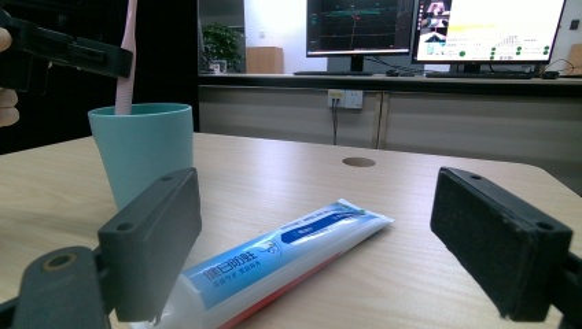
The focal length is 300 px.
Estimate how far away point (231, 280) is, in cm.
15.4
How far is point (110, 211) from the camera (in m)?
0.294
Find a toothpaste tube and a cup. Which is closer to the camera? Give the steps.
Toothpaste tube: at (225, 288), depth: about 15.0 cm
Cup: at (142, 139), depth: about 24.0 cm
Compare the depths: 15.0 < 24.0
Closer: toothpaste tube
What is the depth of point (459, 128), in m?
1.363
